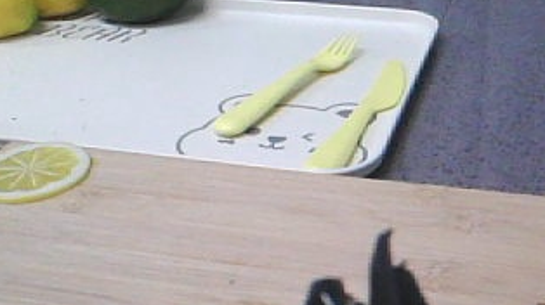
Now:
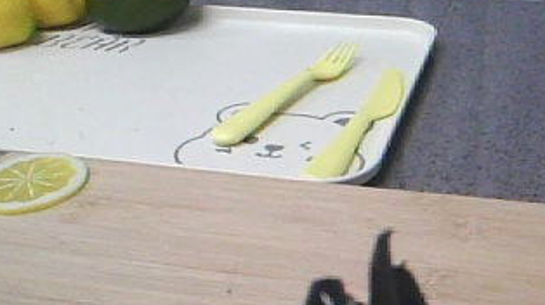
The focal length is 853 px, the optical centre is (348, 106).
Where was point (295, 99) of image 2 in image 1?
[298, 91]
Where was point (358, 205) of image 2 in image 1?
[360, 197]
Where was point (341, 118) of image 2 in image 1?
[343, 110]
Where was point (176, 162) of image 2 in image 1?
[178, 152]
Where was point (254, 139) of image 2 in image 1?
[256, 130]
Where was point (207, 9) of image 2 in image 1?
[209, 0]
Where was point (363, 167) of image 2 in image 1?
[366, 159]
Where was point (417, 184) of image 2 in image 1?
[419, 176]
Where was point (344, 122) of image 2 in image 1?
[347, 113]
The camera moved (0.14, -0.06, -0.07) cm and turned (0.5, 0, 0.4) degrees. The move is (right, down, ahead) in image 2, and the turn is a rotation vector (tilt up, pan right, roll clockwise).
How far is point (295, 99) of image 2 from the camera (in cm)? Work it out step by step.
Match in image 1: (298, 91)
Lens distortion: small
Without the rotation = (298, 91) rotated by (-0.5, 0, -0.4) degrees = (298, 99)
Parallax in x = 298 - 295 = 3 px, too small to triangulate
Depth by eye ≈ 57.4 cm
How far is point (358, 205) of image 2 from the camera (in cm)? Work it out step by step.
Match in image 1: (360, 197)
Lens distortion: small
Without the rotation = (360, 197) rotated by (-0.5, 0, -0.4) degrees = (361, 204)
Parallax in x = 361 - 358 = 3 px, too small to triangulate
Depth by eye ≈ 42.8 cm
